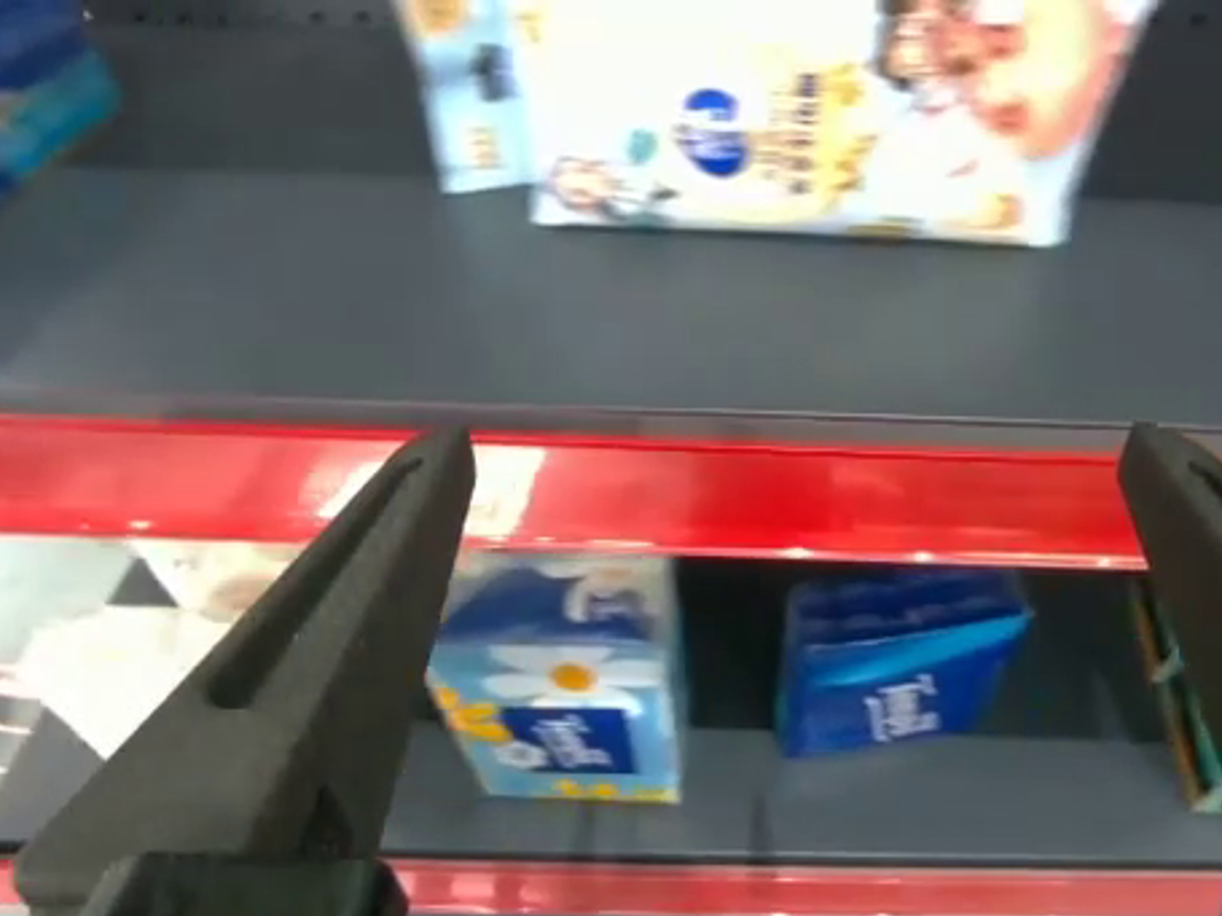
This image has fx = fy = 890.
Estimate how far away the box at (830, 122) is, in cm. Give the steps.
True span ≈ 19.9 cm
Edges: (533, 122), (1099, 122)
Span in pixels = 1099 - 533 = 566 px
Distance = focal length × true span / span in pixels = 890 × 19.9 / 566 = 31.3 cm
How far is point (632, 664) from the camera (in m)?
0.492
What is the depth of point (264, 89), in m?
0.438
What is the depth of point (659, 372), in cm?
30.1
